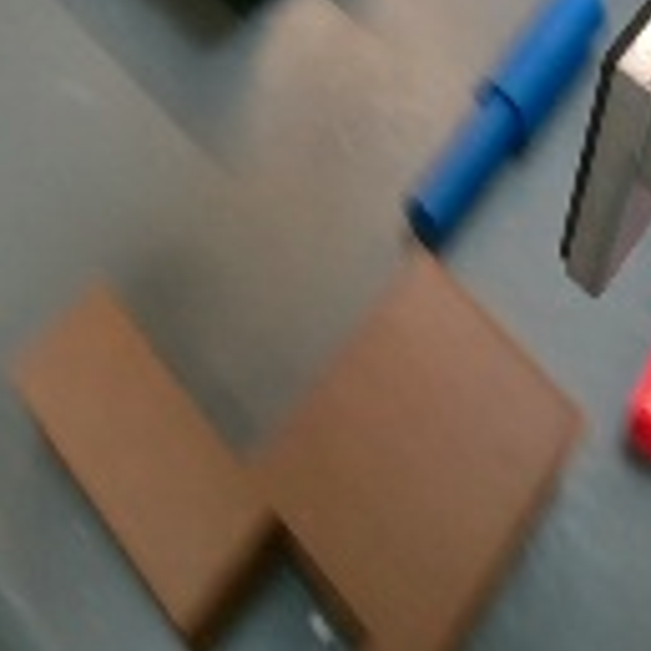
depth reading for point x=52, y=350 - 218 millimeters
point x=47, y=52 camera range - 297 millimeters
point x=32, y=179 depth from viewpoint - 275 millimeters
